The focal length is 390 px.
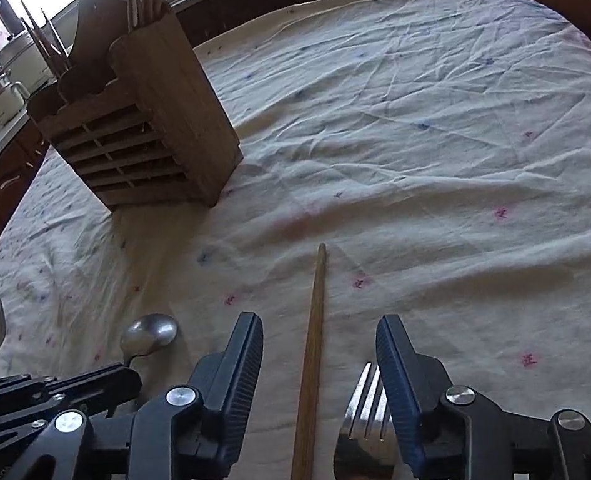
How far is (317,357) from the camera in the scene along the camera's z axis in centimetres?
16.9

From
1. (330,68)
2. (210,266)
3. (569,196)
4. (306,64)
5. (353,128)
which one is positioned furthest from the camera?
(306,64)

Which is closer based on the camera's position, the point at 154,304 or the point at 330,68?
the point at 154,304

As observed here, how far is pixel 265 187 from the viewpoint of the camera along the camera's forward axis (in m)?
0.27

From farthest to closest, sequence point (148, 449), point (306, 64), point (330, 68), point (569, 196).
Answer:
point (306, 64) → point (330, 68) → point (569, 196) → point (148, 449)

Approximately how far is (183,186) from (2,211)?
1112mm

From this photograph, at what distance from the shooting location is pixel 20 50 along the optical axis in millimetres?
1303

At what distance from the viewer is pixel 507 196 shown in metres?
0.18

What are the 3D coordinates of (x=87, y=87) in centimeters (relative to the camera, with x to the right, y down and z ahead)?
(-15.6, -11.0, 23.9)

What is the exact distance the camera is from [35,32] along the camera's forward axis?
0.26 metres

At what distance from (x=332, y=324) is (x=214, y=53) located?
1.535ft

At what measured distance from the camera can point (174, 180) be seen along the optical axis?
0.27 metres

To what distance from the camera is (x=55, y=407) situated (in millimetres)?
140

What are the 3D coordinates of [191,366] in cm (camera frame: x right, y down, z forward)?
(-5.6, 6.8, 19.4)

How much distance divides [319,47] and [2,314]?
45.4cm

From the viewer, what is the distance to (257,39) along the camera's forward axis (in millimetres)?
479

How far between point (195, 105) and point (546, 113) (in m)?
0.24

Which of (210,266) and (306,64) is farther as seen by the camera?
(306,64)

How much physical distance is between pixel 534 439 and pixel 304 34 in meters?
0.49

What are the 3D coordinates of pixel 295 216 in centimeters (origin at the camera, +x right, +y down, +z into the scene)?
(0.0, -1.4, 23.4)

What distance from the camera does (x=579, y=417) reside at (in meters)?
0.06

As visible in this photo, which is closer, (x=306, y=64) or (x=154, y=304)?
(x=154, y=304)

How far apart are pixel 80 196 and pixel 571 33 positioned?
55.2 cm
